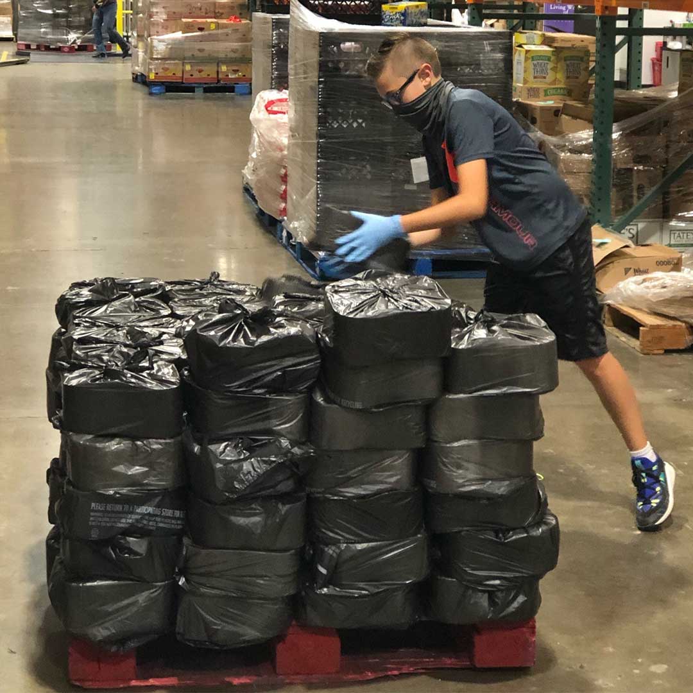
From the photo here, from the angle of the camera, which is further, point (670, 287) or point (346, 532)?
point (670, 287)

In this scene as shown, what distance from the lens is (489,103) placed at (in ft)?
11.6

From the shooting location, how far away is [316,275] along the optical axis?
7.28 meters

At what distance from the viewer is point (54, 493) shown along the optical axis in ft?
11.3

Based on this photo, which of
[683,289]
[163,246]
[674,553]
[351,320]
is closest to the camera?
[351,320]

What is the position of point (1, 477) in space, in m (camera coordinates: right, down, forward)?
(-1.34, 0.51, 4.30)

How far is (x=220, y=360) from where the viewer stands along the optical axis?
2.78 metres

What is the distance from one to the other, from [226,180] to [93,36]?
15.9m

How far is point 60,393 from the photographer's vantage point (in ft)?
10.4

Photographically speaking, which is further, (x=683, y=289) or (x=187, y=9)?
(x=187, y=9)

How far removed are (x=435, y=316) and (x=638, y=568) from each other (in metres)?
1.39

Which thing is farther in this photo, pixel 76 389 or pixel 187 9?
pixel 187 9

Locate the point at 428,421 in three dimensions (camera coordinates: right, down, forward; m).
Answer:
(0.22, 0.20, 2.95)

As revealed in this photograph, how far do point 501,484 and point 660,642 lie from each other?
0.77 m

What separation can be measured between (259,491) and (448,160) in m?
1.37

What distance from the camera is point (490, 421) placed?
2920mm

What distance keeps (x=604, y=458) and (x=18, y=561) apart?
2342mm

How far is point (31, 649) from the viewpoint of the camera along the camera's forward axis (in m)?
3.15

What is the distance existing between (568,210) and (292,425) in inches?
55.4

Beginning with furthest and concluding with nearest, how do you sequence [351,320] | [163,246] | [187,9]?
[187,9]
[163,246]
[351,320]

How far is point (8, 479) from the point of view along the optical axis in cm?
429

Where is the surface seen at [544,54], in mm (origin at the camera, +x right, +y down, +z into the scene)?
(1552, -2291, 8664)

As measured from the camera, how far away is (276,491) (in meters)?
2.84
